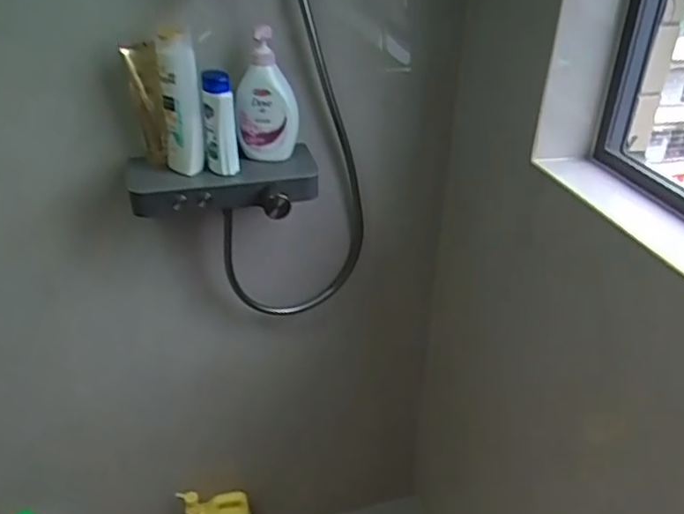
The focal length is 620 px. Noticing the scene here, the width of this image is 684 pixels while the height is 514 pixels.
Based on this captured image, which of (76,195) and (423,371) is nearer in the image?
(76,195)

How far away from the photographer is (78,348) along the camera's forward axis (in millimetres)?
1195

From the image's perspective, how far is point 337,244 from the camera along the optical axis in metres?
1.13

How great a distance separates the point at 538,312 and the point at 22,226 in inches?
41.42

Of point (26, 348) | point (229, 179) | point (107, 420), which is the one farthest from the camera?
point (107, 420)

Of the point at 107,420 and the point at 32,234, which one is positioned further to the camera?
the point at 107,420

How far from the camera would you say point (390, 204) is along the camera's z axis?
4.313 ft

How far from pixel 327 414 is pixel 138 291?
547 millimetres

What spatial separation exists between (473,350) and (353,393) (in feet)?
0.97

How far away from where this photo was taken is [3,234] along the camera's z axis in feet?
3.40

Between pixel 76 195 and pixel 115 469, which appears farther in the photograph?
pixel 115 469

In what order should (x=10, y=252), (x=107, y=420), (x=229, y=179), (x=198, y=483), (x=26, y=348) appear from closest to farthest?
1. (x=229, y=179)
2. (x=10, y=252)
3. (x=26, y=348)
4. (x=107, y=420)
5. (x=198, y=483)

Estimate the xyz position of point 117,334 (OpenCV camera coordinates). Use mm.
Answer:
(-431, 149, 1189)

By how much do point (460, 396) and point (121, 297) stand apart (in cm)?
79.5

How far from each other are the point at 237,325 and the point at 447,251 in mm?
520

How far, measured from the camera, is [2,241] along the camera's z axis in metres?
1.05

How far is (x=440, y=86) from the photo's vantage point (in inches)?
40.56

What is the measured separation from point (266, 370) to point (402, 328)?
30.6 centimetres

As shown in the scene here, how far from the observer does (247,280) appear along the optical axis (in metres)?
1.16

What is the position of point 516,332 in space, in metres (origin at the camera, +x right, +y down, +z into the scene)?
(0.405, 0.176, 1.430)

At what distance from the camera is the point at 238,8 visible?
1.07 meters

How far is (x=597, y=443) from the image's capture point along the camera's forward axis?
4.626ft

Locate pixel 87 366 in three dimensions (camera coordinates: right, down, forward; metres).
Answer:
(-0.501, 0.215, 1.219)
